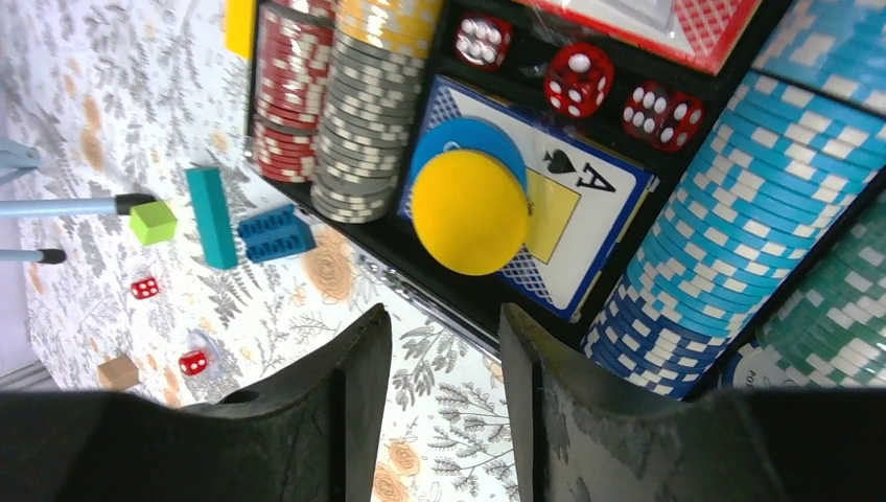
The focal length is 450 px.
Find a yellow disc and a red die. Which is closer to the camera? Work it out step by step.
Yellow disc: pixel (469, 199), depth ≈ 17.3 cm
Red die: pixel (580, 75), depth ≈ 15.2 cm
Comparison: 15.2 < 17.3
Answer: red die
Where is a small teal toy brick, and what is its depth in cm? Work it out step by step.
Position in the image: (275, 234)
Endpoints: (267, 211), (282, 257)
Size in pixels = √((282 − 267)² + (257 − 211)²) = 48 px
Physical size ≈ 3.1 cm
Distance from the camera = focal length × physical size ÷ size in pixels = 450 × 3.1 ÷ 48 = 29.1 cm
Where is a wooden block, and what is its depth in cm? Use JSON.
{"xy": [118, 371], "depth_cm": 53.6}
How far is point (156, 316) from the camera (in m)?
0.469
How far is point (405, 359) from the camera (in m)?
0.280
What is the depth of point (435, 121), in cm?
18.3
